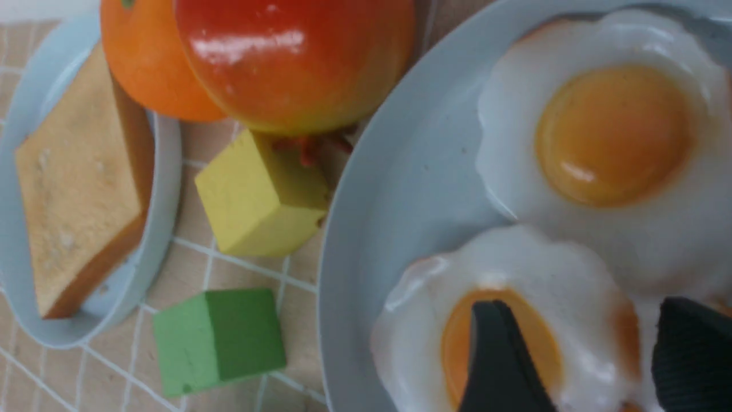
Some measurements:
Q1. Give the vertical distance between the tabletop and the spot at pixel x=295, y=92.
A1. 4.9 centimetres.

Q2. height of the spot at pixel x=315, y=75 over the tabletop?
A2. 4.9 centimetres.

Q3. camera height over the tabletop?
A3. 16.6 centimetres.

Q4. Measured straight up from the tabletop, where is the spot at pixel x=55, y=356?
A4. 0.0 centimetres.

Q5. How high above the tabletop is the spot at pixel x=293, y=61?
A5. 5.7 centimetres.

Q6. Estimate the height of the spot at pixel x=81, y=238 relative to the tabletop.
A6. 2.1 centimetres.

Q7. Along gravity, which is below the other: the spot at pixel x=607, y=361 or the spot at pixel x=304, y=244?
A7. The spot at pixel x=304, y=244.

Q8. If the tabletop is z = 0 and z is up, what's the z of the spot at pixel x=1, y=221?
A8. 2.1 centimetres.

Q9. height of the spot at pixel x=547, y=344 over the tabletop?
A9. 2.2 centimetres.

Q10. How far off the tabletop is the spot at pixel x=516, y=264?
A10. 1.7 centimetres.

